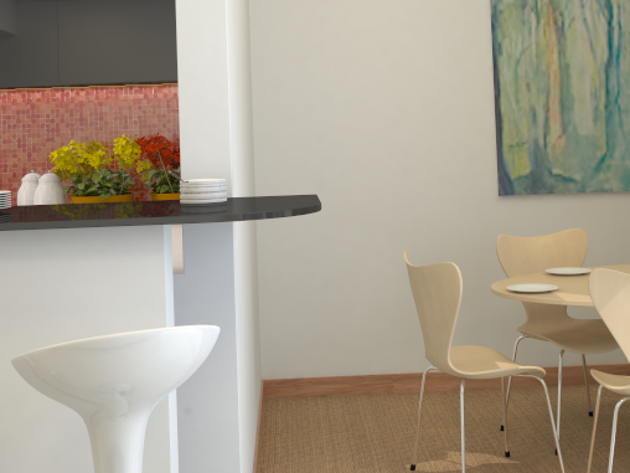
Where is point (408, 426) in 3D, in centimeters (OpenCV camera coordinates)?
(45, 89, 540)

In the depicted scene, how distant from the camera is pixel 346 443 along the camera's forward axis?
5146 mm

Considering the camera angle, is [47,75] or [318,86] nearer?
[47,75]

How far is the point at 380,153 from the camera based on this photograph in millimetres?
5946

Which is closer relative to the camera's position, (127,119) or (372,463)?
(372,463)

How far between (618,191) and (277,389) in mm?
2126

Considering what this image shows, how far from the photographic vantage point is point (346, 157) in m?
5.94

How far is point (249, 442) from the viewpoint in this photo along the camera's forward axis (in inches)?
168

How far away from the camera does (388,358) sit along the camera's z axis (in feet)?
19.8

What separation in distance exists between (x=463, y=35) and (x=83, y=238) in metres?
3.54

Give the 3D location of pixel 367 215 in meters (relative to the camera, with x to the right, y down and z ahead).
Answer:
(0.28, -0.12, 5.97)

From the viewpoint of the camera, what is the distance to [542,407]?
5.64 meters

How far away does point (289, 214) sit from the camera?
2.83 m

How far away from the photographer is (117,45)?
217 inches

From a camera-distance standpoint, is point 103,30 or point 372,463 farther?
point 103,30

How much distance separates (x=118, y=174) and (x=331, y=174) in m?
1.14

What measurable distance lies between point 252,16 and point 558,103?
173cm

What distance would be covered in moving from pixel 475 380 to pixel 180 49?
10.6 ft

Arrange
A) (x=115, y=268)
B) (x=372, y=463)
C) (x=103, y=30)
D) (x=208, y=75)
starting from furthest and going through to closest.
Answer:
(x=103, y=30)
(x=372, y=463)
(x=208, y=75)
(x=115, y=268)

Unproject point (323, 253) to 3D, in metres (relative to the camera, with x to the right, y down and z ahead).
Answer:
(0.04, 0.09, 5.99)

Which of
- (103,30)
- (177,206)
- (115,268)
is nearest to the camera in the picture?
(115,268)

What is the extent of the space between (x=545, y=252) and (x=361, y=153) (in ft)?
3.88

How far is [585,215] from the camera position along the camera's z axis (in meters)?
6.00
